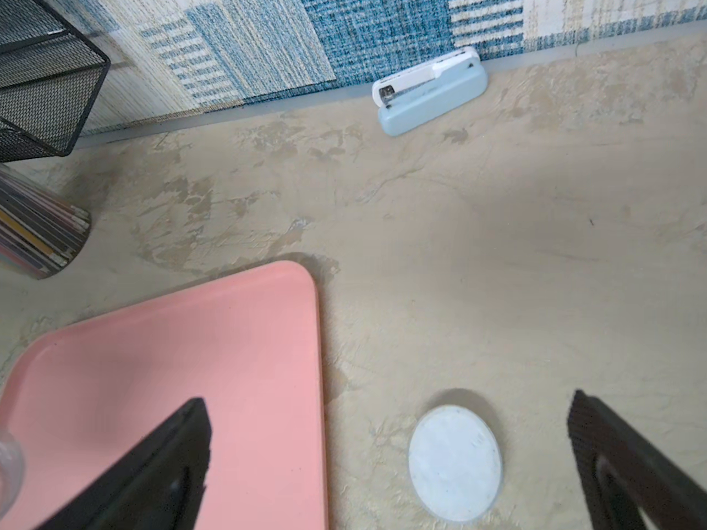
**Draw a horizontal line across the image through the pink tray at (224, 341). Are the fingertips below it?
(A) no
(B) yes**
(B)

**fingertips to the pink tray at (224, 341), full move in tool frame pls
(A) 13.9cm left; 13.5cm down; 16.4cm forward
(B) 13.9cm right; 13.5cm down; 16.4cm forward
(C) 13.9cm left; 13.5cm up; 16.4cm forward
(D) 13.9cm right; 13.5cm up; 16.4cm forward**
(A)

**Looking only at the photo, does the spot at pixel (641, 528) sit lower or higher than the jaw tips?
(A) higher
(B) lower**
(B)

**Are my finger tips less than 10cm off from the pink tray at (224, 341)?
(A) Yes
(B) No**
(B)

